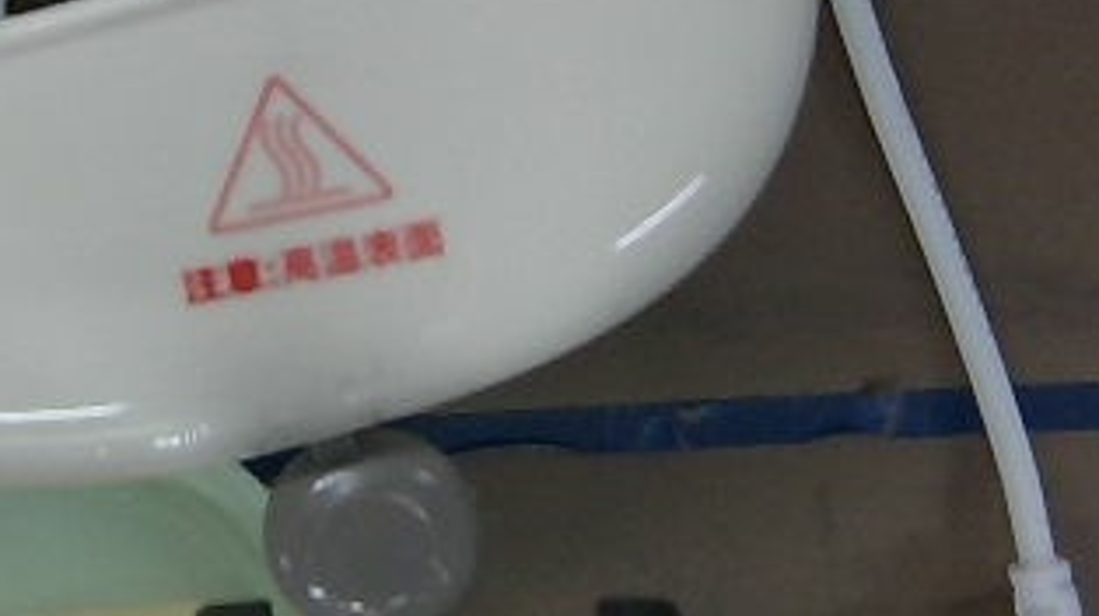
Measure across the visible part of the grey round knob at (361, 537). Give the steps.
Actual size ≈ 2.4 cm
Opposite edges: (264, 537), (477, 537)
Size in the image = 477 − 264 = 213 px
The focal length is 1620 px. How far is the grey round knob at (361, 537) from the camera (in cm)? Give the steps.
Distance from the camera = focal length × actual size / size in the image = 1620 × 2.4 / 213 = 18.3 cm
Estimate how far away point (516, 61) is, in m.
0.155
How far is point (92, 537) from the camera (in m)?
0.314
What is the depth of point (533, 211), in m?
0.157
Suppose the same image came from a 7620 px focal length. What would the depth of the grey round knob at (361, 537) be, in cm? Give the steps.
Distance from the camera = focal length × actual size / size in the image = 7620 × 2.4 / 213 = 85.9 cm
